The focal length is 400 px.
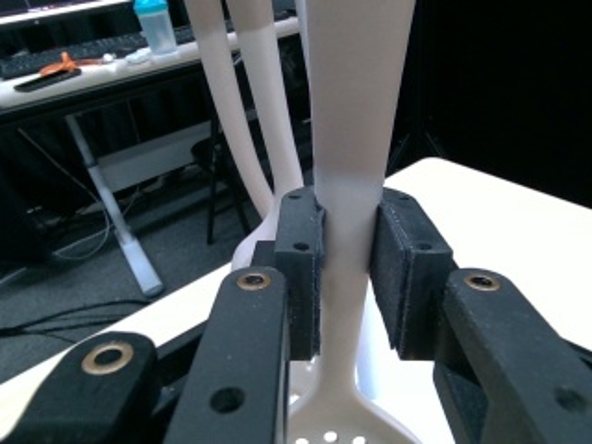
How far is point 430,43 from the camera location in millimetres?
1355

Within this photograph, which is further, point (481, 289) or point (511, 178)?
point (511, 178)

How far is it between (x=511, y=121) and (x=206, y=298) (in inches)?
48.31

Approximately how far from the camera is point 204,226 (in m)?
1.785

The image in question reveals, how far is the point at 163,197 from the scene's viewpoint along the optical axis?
206.7cm

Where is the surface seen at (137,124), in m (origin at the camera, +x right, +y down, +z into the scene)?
(-0.661, -0.408, 1.721)

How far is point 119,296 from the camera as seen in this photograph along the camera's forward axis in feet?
4.856

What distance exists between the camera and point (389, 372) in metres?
0.343

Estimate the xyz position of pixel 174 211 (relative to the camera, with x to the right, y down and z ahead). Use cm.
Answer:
(-56.8, -4.8, 192.9)

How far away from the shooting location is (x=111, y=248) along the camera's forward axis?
1743 millimetres

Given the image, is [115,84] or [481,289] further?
[115,84]

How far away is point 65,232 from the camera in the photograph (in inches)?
74.91

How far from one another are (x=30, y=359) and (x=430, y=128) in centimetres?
158.1

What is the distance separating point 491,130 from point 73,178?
1.687 meters

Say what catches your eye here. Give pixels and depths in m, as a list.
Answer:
- spoon handle [354, 139]: 0.084 m

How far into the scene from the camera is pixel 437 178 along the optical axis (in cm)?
61.9

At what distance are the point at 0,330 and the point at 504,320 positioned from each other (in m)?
1.747

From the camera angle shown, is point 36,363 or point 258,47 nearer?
point 258,47
